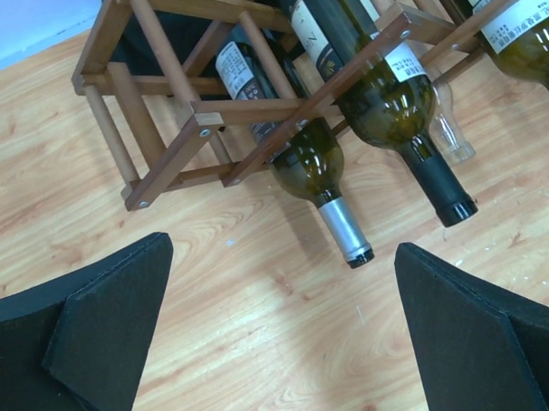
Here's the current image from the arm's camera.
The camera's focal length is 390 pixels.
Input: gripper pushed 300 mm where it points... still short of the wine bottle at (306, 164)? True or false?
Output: False
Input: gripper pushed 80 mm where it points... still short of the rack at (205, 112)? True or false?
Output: True
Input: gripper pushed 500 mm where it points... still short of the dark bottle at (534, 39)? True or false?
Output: False
